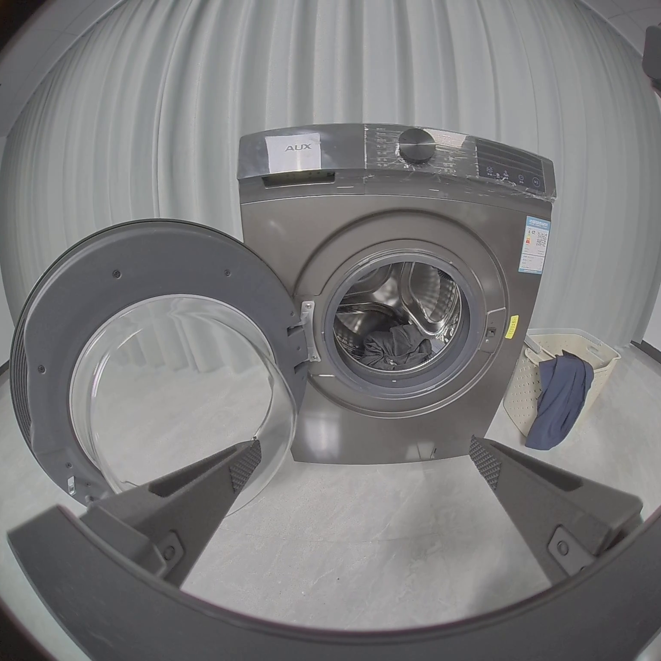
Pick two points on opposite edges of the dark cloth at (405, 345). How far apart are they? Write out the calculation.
Actual size ≈ 21.1 cm
Opposite edges: (363, 353), (430, 341)
Size in the image = √((430 - 363)² + (353 - 341)²) = 68 px
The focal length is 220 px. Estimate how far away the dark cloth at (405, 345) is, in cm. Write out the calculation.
Depth = focal length × actual size / size in the image = 220 × 21.1 / 68 = 68.3 cm
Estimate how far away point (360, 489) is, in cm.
56.5
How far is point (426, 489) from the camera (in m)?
0.55
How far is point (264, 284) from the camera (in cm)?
30.2
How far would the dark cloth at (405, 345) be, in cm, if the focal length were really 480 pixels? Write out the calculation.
Depth = focal length × actual size / size in the image = 480 × 21.1 / 68 = 148.9 cm
